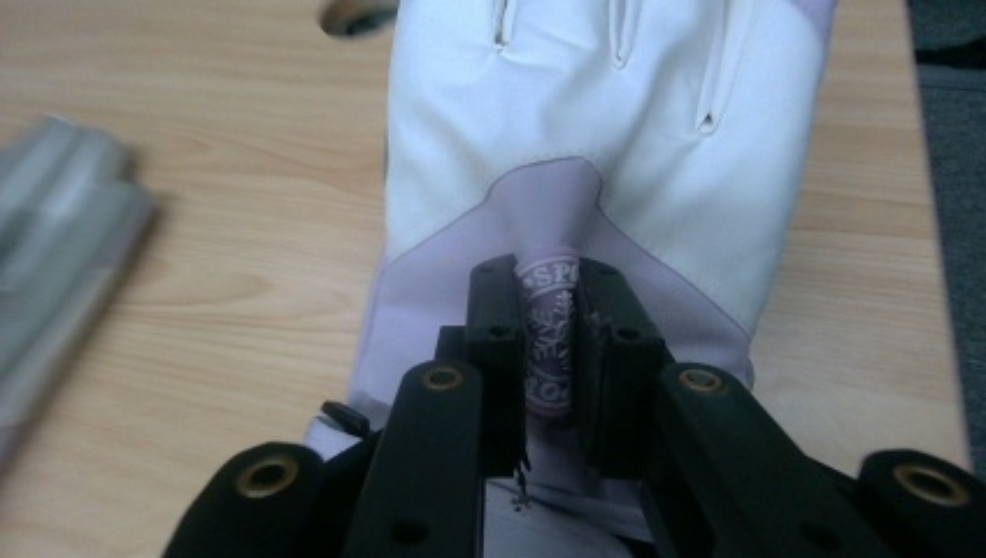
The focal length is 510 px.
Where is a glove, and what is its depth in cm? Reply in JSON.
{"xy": [601, 122], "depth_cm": 10.2}
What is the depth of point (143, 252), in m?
0.213
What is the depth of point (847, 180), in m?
0.176
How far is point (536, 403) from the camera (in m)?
0.086
